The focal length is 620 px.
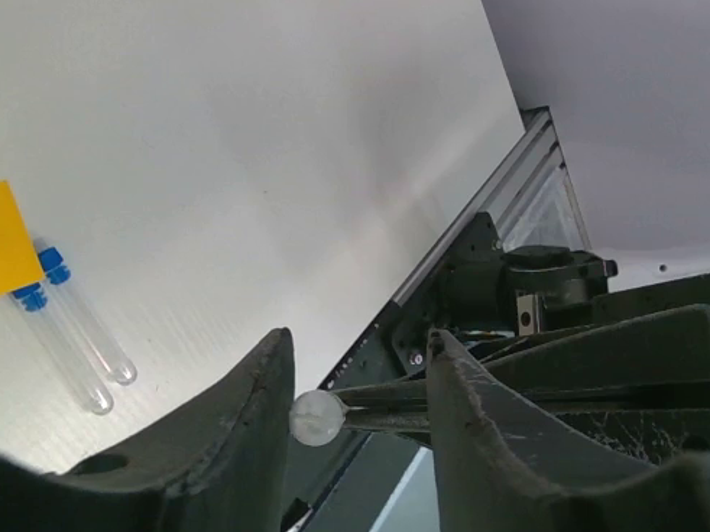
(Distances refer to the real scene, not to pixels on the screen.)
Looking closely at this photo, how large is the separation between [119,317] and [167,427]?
277 mm

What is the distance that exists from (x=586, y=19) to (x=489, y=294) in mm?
357

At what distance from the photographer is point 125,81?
1.153 ft

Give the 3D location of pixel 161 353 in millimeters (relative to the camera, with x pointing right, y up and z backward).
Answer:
(-112, -51, -363)

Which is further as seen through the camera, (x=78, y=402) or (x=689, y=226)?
(x=689, y=226)

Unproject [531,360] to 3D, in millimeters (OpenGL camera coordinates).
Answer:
(56, -30, -195)

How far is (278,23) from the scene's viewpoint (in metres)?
0.438

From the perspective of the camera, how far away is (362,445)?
1.581 ft

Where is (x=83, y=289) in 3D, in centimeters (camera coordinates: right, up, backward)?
(-14.4, -1.3, -33.0)

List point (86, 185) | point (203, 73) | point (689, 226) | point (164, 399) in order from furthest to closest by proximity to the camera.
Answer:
point (689, 226)
point (203, 73)
point (164, 399)
point (86, 185)

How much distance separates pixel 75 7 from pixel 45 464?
23.9cm

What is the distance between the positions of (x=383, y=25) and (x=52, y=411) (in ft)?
1.285

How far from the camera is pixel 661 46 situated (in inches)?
25.15

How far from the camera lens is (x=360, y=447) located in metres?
0.480

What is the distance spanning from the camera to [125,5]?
353 mm

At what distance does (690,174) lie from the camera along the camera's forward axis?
2.305 feet

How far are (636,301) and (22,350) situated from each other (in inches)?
10.96

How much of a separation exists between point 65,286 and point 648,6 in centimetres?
60.6

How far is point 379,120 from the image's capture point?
51.8 cm

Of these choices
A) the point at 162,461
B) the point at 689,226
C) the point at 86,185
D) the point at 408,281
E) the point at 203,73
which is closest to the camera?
the point at 162,461

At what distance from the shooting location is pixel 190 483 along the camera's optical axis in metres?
0.063

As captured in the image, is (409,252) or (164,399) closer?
(164,399)
